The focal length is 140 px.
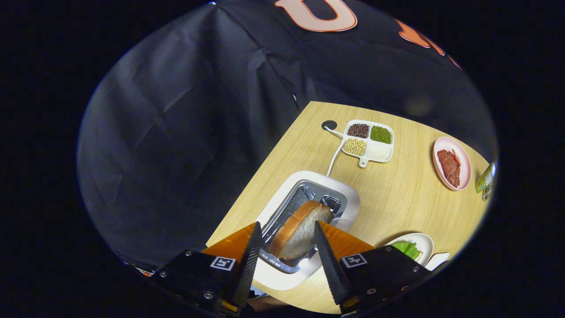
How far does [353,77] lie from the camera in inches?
18.81

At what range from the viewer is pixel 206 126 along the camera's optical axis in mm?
627

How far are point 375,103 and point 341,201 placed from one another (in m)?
0.610

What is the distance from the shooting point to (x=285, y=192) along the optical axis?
0.217 metres

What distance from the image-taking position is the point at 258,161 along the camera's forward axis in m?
0.973

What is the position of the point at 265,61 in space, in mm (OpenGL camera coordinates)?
(-117, 642, -583)

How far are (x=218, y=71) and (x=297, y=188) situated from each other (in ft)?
2.514

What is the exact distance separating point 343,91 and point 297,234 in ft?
2.499

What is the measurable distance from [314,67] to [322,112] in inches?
13.93

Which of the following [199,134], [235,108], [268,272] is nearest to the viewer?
[268,272]

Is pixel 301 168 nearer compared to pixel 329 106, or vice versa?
pixel 301 168

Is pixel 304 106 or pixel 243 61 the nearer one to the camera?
pixel 243 61

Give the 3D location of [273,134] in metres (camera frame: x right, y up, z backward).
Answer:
(-0.085, 0.226, -0.910)

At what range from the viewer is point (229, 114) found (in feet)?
2.348

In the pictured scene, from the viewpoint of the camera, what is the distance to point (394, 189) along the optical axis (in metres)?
0.287

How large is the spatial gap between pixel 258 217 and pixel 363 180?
27.5cm

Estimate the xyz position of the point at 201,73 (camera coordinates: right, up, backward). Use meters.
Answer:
(-0.410, 0.501, -0.463)

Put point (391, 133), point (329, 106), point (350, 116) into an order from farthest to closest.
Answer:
point (329, 106) → point (350, 116) → point (391, 133)

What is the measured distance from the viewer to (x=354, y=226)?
0.921 feet

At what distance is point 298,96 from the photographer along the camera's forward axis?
2.653 feet

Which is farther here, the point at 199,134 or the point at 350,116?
the point at 199,134

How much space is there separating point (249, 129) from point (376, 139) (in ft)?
2.300

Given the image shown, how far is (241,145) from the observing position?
2.759ft
